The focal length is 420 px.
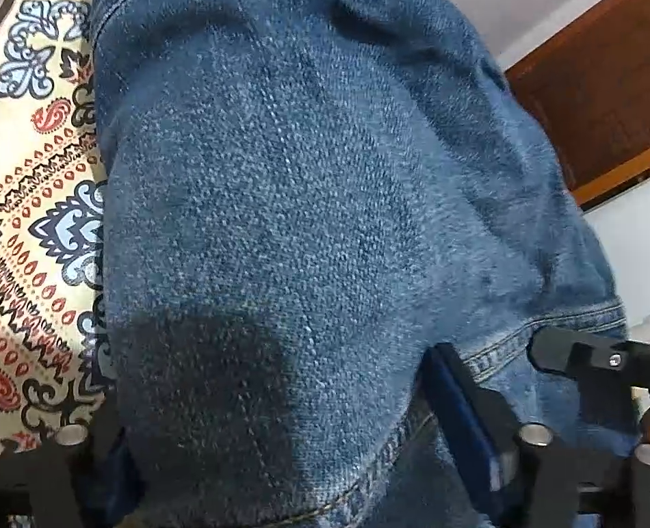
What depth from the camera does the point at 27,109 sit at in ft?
0.391

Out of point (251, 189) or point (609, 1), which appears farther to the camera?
point (609, 1)

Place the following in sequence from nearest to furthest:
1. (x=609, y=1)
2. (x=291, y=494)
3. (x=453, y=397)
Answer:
(x=291, y=494)
(x=453, y=397)
(x=609, y=1)

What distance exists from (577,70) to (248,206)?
2161 millimetres

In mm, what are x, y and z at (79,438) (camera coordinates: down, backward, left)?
(38, -73, 52)

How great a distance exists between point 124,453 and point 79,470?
1.1 centimetres

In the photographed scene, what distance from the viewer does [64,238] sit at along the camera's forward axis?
0.115m

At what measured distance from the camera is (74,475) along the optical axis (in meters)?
0.064

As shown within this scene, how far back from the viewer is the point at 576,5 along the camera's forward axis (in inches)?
60.21

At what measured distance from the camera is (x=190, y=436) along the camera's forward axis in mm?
74

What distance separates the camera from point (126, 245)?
0.087 m

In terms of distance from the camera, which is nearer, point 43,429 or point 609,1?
point 43,429

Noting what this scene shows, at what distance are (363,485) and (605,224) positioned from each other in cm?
134.8

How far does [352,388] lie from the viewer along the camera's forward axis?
8.1cm

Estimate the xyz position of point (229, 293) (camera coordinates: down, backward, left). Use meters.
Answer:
(0.006, -0.077, 0.018)

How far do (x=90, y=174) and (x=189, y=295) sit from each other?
80 millimetres

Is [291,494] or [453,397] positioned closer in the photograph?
[291,494]

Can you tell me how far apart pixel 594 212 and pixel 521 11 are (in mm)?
1178

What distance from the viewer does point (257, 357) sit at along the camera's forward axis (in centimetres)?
7.5

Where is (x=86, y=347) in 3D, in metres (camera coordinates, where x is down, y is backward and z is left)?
(0.026, -0.109, 0.070)

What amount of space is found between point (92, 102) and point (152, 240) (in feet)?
0.292

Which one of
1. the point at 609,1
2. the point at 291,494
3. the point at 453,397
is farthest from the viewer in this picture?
the point at 609,1

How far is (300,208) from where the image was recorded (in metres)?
0.083
